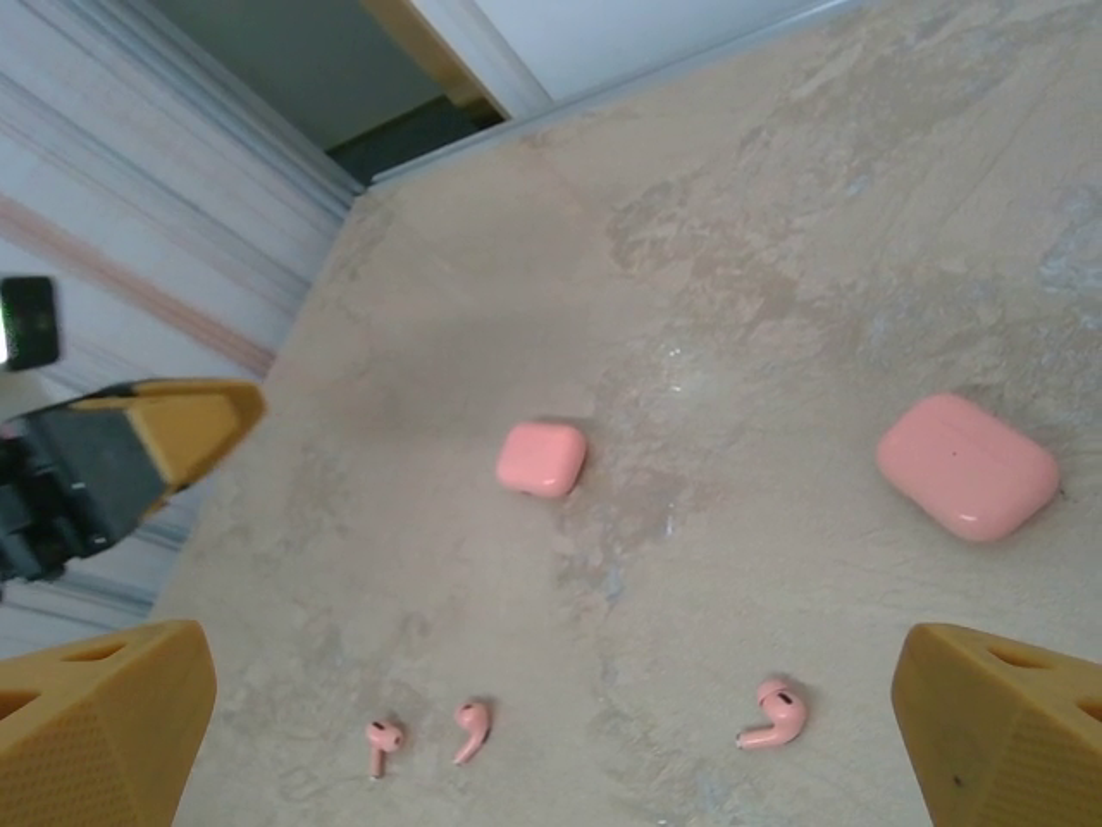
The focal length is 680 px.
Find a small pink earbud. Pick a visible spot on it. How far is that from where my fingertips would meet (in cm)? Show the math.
Where the fingertips would meet: at (551, 654), depth ~ 9.4 cm
Small pink earbud: at (782, 707), depth ~ 26.7 cm
Forward = object depth - fingertip depth = 26.7 - 9.4 = 17.3 cm
Right of the fingertips ~ 9.3 cm
Down from the fingertips ~ 8.4 cm
Distance = sqrt(forward**2 + right**2 + down**2) = sqrt(17.3**2 + 9.3**2 + 8.4**2) = 21.4 cm
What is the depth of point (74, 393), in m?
0.691
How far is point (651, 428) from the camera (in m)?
0.388
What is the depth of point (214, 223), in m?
0.790
